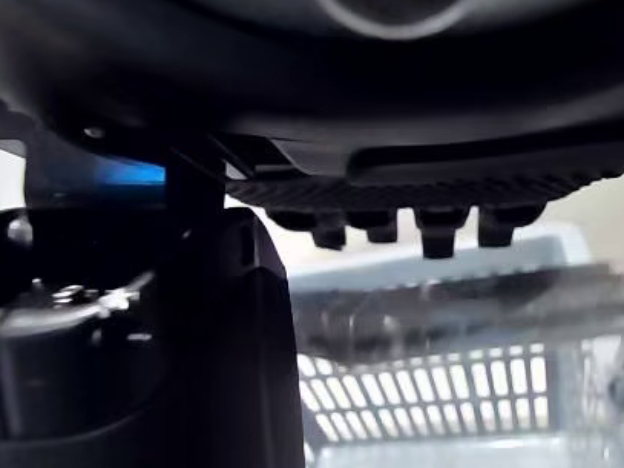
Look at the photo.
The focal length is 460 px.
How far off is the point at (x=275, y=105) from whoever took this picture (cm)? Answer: 5.7 cm
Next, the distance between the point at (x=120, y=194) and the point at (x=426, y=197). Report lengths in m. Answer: 0.048 m
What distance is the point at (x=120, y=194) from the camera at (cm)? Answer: 6.9 cm
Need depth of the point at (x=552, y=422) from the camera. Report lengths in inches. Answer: 13.3 in
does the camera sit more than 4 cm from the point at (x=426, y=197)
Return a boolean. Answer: true
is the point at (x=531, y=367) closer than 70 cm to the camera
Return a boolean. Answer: true
